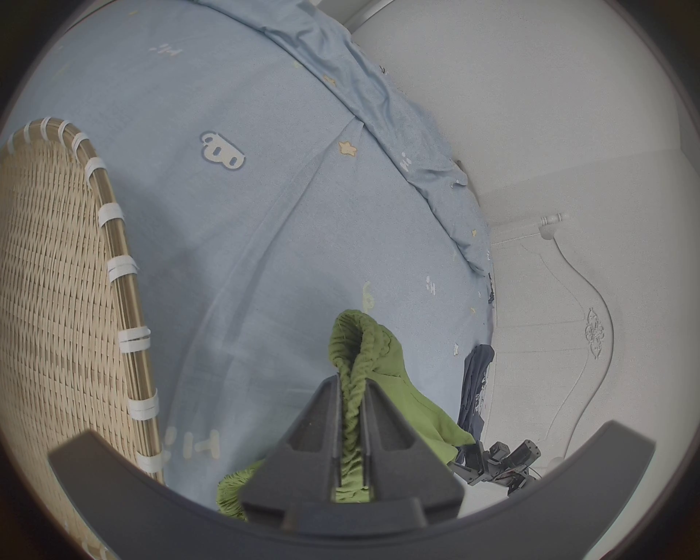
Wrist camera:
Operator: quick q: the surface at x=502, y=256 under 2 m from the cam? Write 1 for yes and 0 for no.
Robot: 1
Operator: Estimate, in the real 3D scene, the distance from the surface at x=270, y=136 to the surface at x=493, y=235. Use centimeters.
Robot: That's roughly 137.9 cm.
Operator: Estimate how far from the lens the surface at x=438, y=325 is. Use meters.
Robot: Roughly 0.382 m.
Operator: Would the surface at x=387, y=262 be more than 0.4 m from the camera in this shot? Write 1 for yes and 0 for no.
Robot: 0
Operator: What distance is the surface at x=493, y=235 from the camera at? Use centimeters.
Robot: Approximately 106.0 cm.
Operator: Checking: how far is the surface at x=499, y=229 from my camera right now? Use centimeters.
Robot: Roughly 103.9 cm.
